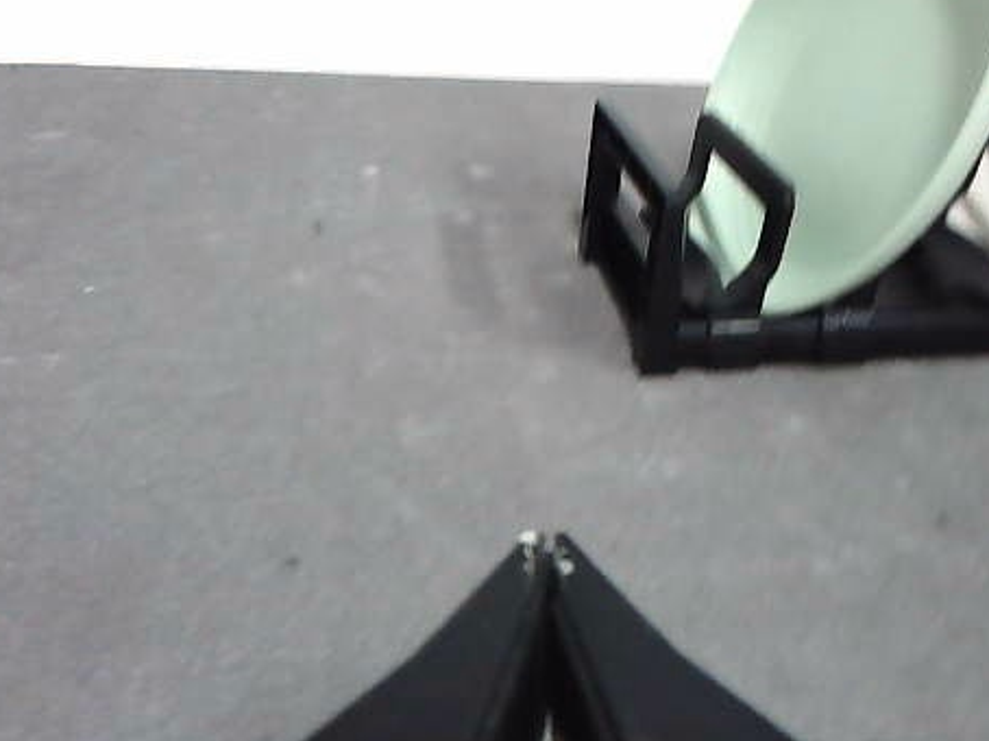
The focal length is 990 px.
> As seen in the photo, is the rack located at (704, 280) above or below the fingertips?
Above.
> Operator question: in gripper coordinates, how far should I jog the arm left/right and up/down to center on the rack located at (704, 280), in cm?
Right: 7 cm, then down: 4 cm.
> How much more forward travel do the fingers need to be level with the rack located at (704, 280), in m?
0.30 m.
